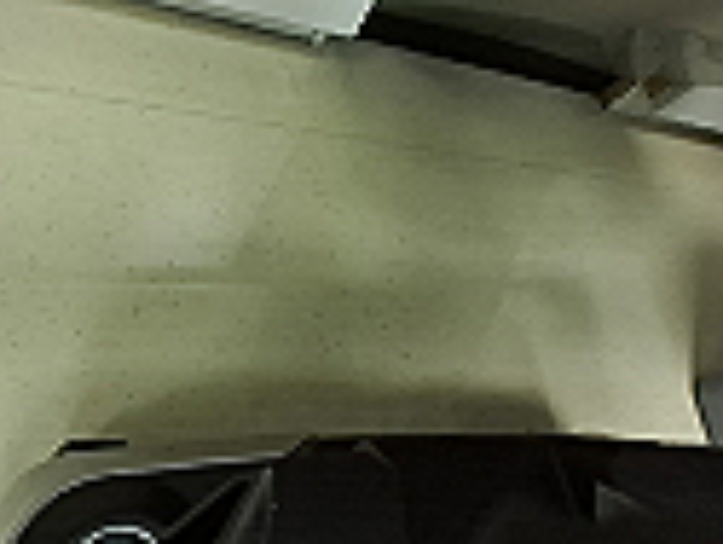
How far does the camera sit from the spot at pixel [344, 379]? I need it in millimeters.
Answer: 670 millimeters
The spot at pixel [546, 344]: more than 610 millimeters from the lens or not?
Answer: yes
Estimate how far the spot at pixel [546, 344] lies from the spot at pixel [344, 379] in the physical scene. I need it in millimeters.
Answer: 355 millimeters
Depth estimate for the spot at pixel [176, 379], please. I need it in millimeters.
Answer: 585 millimeters
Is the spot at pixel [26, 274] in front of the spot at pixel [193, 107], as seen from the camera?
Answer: yes
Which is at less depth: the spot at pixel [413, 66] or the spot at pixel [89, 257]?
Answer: the spot at pixel [89, 257]
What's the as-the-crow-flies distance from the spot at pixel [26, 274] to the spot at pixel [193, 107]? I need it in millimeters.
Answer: 307 millimeters
